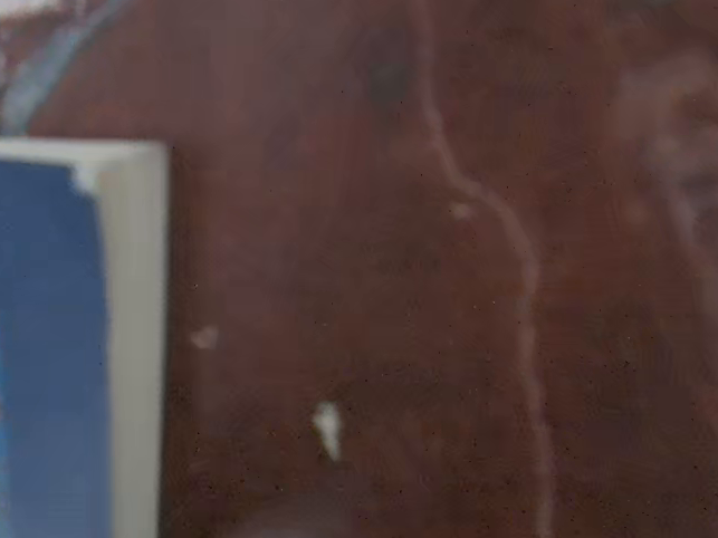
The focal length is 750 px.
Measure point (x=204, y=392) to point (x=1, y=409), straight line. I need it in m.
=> 0.020m.
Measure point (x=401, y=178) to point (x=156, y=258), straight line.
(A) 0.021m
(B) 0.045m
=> (A) 0.021m
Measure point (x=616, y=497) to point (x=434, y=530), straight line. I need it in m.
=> 0.014m.
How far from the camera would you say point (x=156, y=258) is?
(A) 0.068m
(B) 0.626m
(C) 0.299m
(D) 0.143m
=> (A) 0.068m
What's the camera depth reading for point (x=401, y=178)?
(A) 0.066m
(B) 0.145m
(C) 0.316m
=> (A) 0.066m
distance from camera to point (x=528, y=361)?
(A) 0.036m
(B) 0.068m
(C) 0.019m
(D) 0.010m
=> (B) 0.068m
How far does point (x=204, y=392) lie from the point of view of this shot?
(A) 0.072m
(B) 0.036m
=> (A) 0.072m
